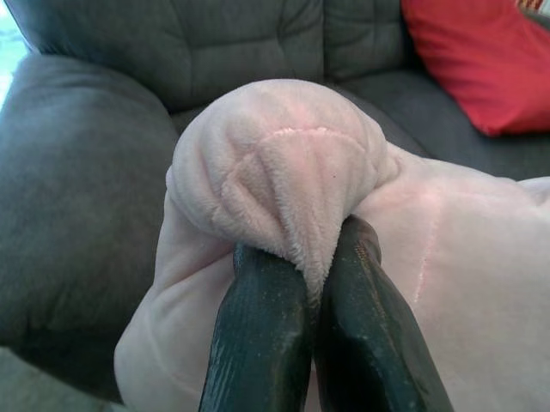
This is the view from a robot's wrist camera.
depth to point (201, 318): 0.109 m.
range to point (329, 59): 0.959 m.
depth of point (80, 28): 0.693 m.
